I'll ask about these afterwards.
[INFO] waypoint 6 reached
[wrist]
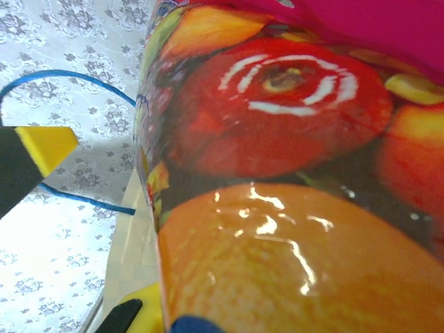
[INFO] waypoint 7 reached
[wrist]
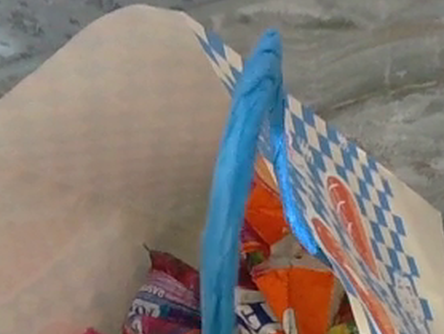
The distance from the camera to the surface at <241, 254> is 33 centimetres.
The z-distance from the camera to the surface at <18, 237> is 35 centimetres.
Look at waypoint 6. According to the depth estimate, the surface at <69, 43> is 39 centimetres from the camera.
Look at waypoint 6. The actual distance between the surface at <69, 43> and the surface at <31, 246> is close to 35 centimetres.
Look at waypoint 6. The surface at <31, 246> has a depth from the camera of 48 centimetres.
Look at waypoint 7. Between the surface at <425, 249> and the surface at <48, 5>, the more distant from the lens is the surface at <48, 5>.
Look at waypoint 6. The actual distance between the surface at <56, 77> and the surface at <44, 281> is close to 39 centimetres.
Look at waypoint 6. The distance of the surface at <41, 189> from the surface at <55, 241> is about 12 centimetres.
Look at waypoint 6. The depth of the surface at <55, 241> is 50 centimetres.
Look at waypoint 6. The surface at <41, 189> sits 45 centimetres from the camera.
